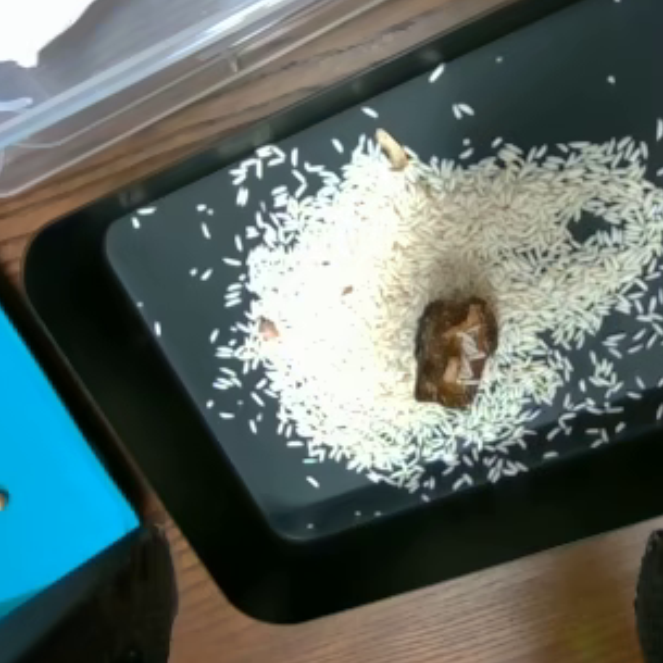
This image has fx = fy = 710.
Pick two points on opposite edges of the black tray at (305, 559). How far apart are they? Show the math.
True size ≈ 19.3 cm
Edge pixels: (394, 61), (615, 527)
Size in pixels = √((615 − 394)² + (527 − 61)²) = 516 px
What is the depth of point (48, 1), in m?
0.222
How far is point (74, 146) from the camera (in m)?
0.265
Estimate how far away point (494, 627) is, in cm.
33.7
